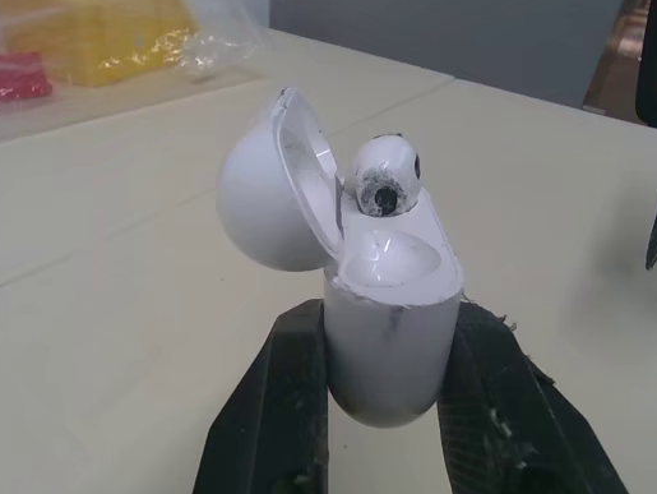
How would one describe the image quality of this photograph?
The image is somewhat soft and grainy, with muted colours.

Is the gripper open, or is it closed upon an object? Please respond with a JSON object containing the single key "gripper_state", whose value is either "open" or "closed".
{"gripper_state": "closed"}

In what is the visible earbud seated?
In the white case

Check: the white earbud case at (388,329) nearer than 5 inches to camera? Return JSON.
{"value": true}

